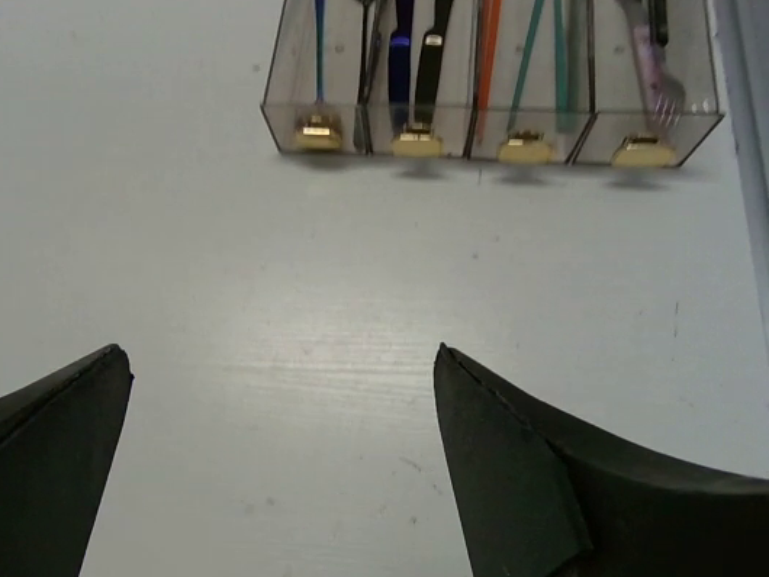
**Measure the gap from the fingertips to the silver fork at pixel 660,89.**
approximately 45.0 centimetres

